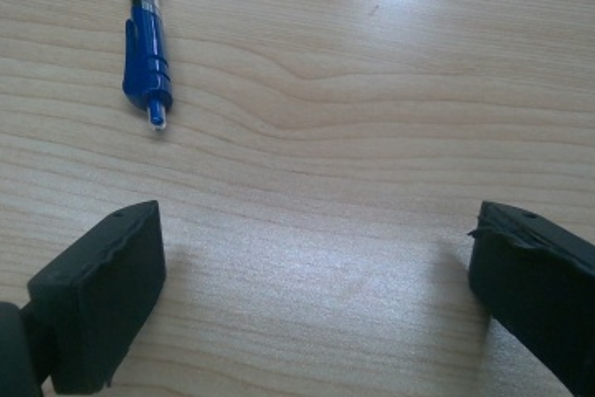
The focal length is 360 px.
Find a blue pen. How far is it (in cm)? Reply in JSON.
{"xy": [146, 78], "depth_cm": 12.3}
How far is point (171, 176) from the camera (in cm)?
11.7
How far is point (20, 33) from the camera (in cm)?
15.0
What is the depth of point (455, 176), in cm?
11.7
